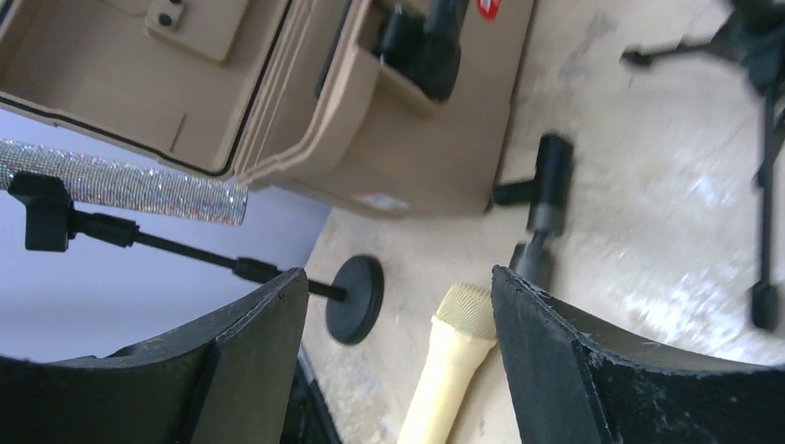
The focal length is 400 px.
Relative to the gripper, the black tripod stand near <748, 42> is on the right.
The scene depth at the black tripod stand near <748, 42> is 16.5 centimeters.
The axial distance from the jaws to the microphone near <105, 182> is 16.4 centimeters.
I need to move sideways to line up with the microphone near <105, 182>, and the move is 23.5 centimeters to the left.
